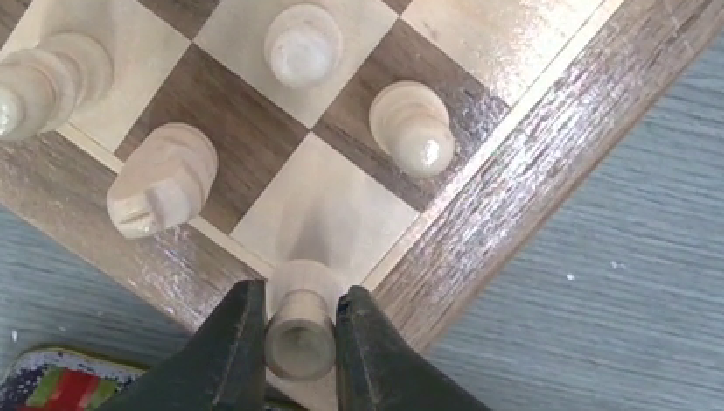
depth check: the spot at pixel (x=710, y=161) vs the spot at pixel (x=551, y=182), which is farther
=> the spot at pixel (x=710, y=161)
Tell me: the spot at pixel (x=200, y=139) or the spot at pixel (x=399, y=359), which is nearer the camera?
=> the spot at pixel (x=399, y=359)
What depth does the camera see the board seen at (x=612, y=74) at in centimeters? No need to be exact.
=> 16 cm
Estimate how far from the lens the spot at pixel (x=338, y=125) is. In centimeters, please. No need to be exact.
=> 16 cm
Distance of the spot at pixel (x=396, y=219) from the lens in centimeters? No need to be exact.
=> 17 cm
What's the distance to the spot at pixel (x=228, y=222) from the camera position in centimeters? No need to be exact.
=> 17 cm
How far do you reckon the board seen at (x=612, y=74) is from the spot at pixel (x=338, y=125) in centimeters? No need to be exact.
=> 6 cm
